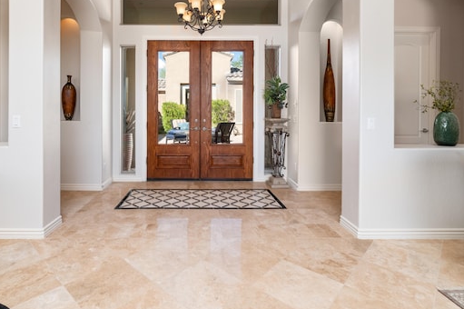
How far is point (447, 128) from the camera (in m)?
3.203
